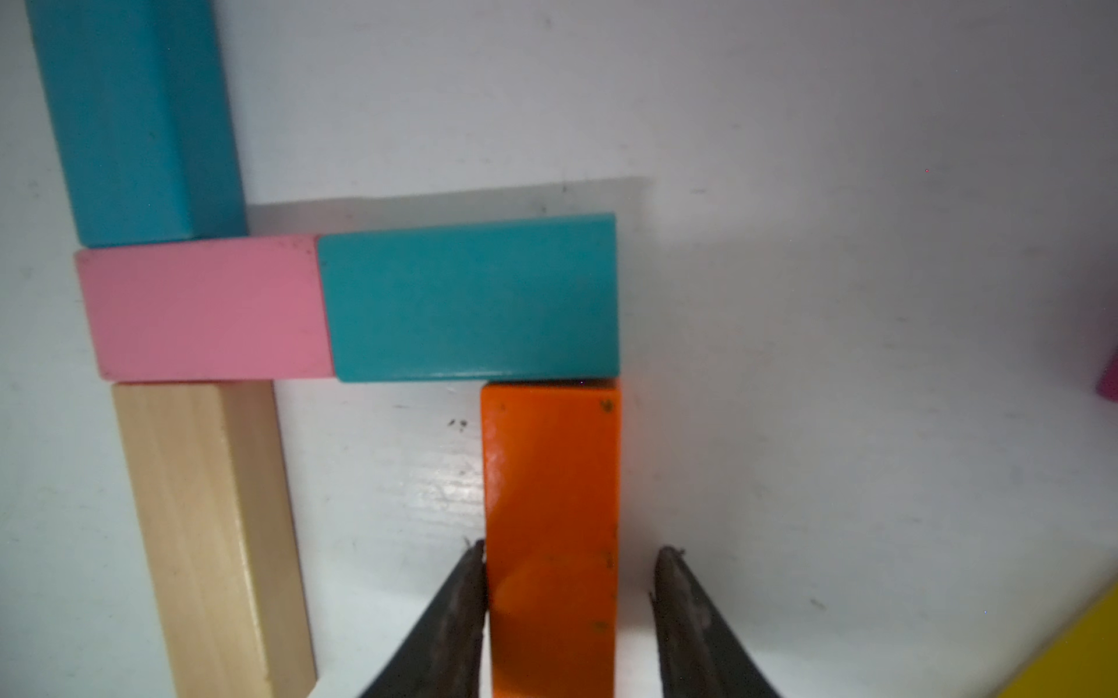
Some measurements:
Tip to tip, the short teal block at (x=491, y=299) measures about 0.059 m.
